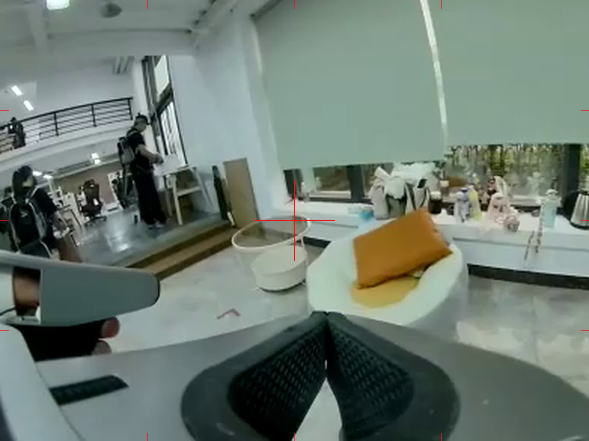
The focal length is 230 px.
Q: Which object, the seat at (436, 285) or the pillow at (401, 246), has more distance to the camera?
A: the pillow
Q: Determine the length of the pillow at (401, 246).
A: approximately 51.7 centimetres
